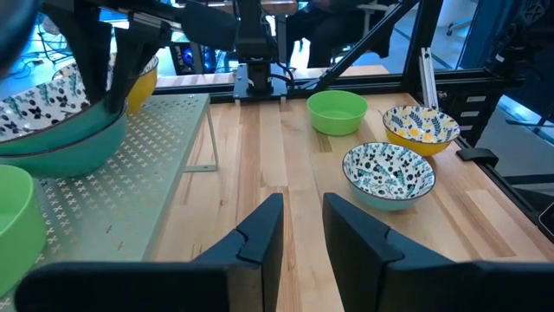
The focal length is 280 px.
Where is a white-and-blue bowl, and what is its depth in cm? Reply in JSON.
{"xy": [389, 173], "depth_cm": 43.3}
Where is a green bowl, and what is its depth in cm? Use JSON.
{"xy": [338, 107], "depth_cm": 59.9}
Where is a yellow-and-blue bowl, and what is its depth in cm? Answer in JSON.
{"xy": [421, 129], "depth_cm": 52.0}
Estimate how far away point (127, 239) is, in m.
0.212
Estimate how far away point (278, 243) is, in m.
0.083
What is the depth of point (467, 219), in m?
0.384
